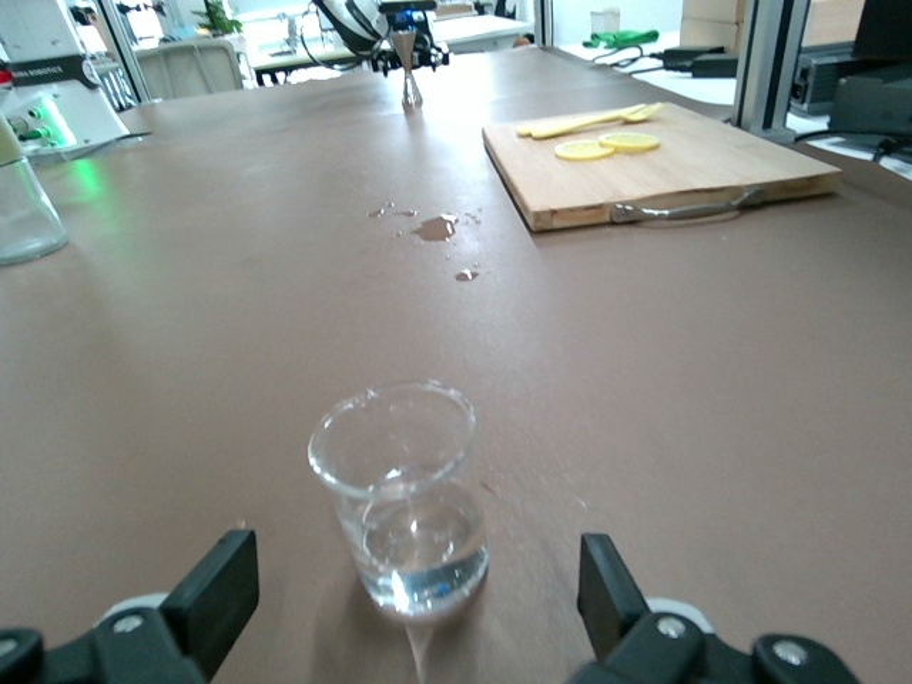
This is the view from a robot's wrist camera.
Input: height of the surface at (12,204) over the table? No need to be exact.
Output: It's 5 centimeters up.
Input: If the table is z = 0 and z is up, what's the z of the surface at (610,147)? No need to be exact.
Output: Its height is 2 centimeters.
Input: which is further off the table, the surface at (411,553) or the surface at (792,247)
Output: The surface at (411,553) is higher.
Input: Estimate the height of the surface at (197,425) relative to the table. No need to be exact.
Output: Its height is 0 centimeters.
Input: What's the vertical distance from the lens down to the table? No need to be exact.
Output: It's 16 centimeters up.
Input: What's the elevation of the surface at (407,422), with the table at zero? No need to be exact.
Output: Its height is 3 centimeters.
